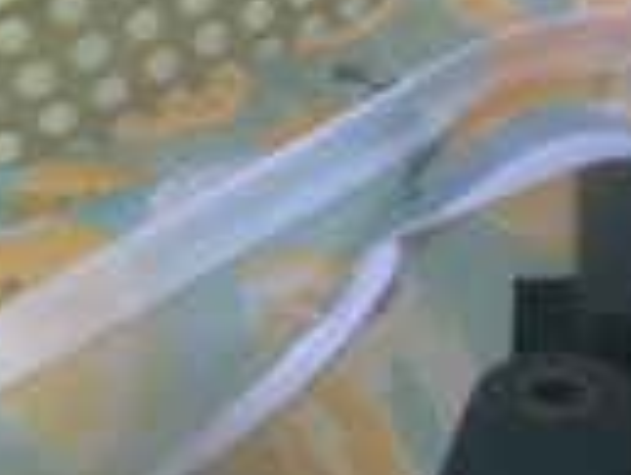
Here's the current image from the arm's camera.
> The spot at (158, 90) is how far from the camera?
30.7 centimeters
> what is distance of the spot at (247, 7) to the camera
30.4 centimeters
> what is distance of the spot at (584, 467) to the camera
6.2 centimeters
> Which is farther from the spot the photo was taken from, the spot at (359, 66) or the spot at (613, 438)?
the spot at (359, 66)
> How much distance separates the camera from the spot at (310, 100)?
31.2 centimeters
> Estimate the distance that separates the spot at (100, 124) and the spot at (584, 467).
25.6 centimeters
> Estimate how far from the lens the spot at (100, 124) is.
30.4 centimeters
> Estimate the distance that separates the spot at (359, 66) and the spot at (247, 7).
3.6 centimeters
